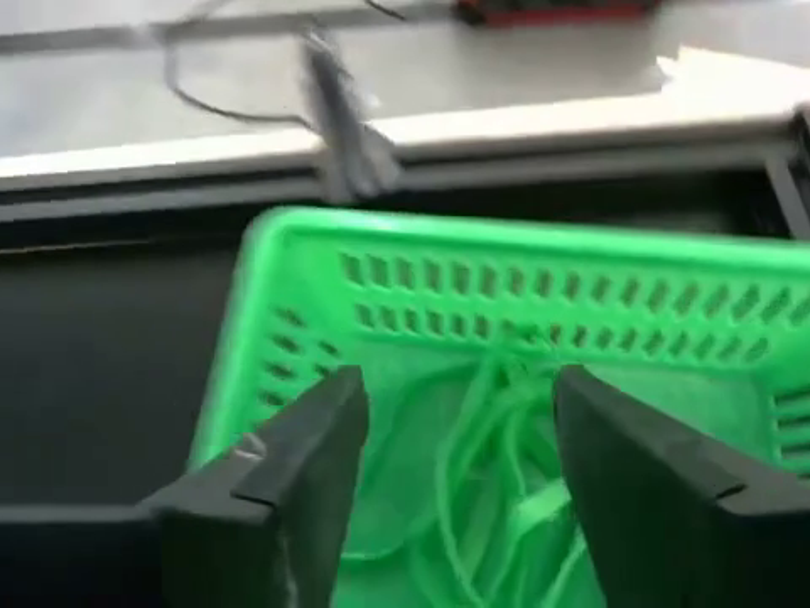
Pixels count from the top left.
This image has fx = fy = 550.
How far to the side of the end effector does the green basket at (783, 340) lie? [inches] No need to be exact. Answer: 4 to the right
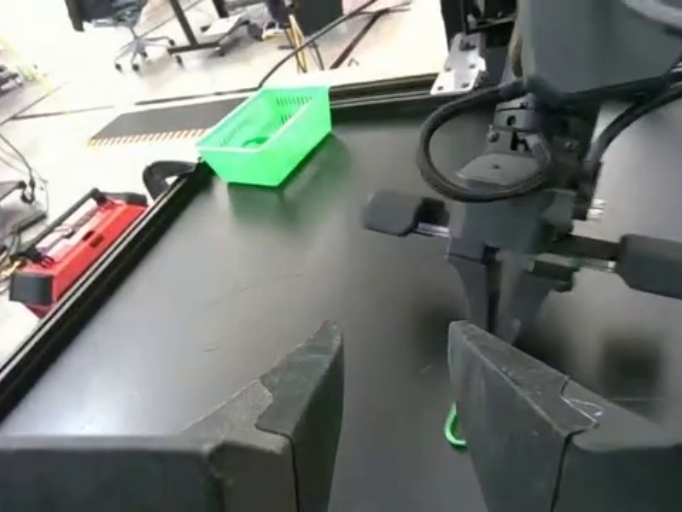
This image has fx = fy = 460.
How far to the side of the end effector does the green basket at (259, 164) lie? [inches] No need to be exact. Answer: 5 to the left
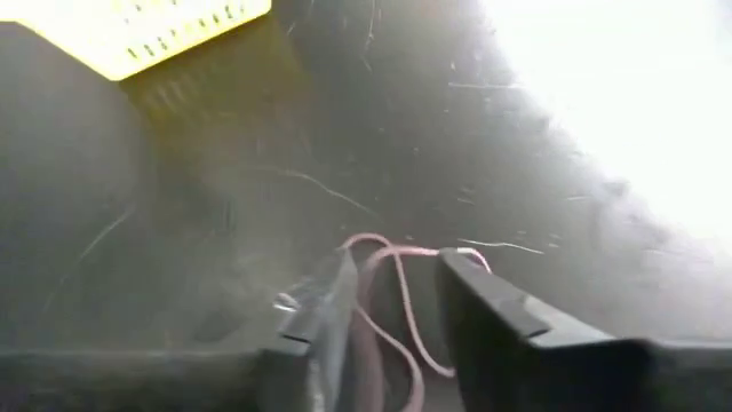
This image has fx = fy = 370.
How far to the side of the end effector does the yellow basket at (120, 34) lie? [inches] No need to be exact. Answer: 5 to the left
